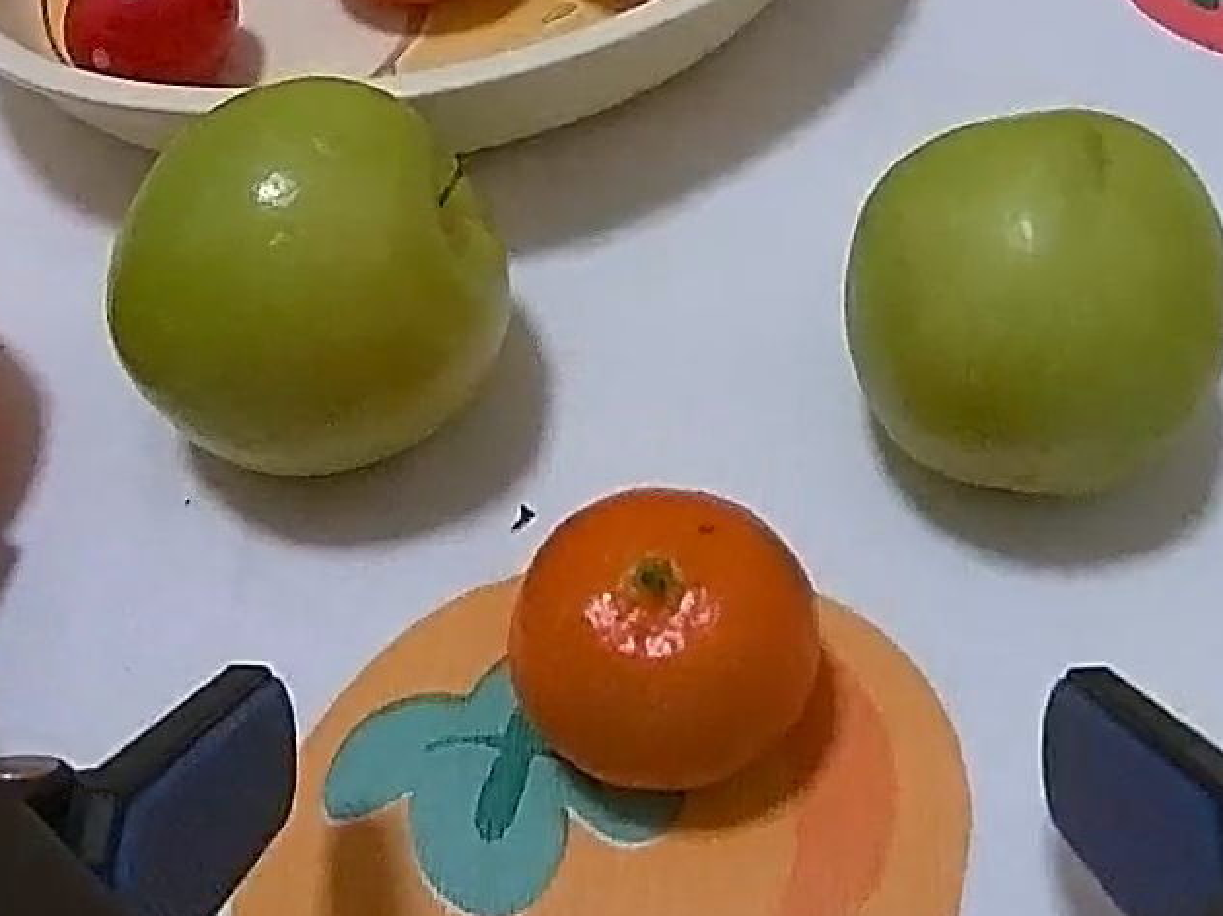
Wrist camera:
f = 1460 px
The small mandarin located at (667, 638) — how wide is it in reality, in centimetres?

3.7 centimetres

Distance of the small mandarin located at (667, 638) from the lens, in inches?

6.3 inches

